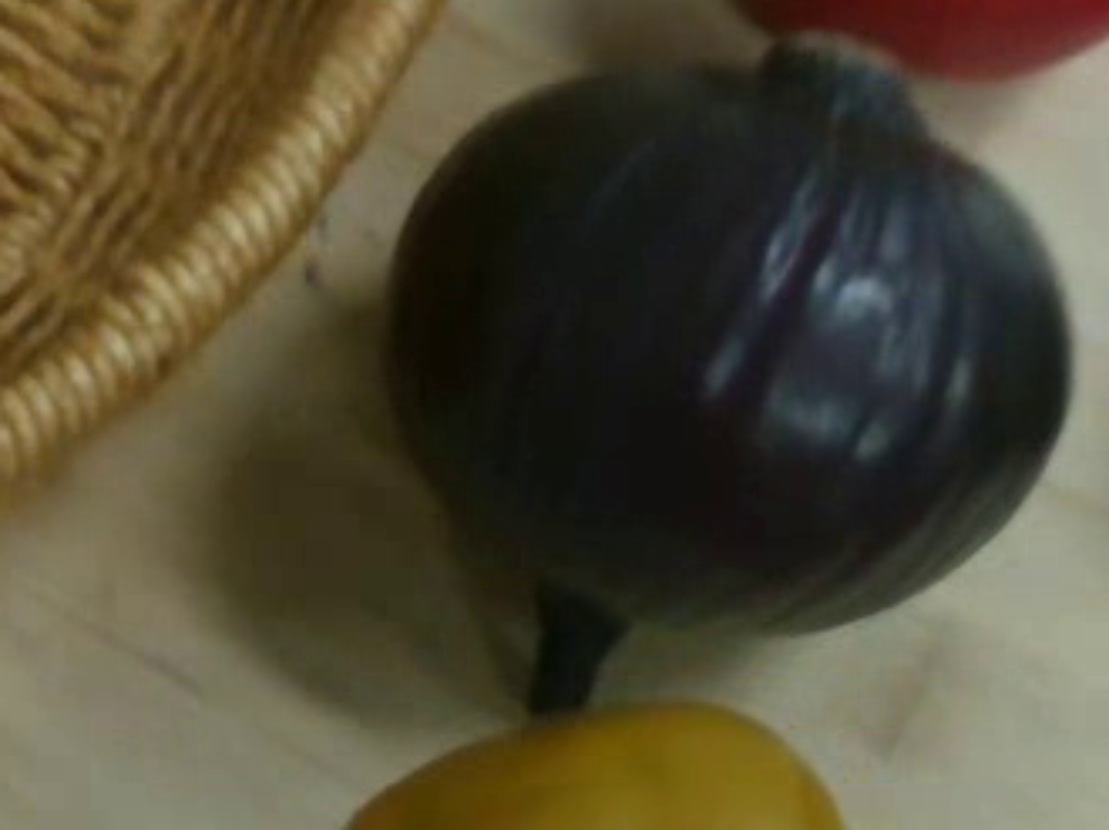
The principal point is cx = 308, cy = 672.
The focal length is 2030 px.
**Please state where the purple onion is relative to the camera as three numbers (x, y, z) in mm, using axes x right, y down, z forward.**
(46, -36, 221)

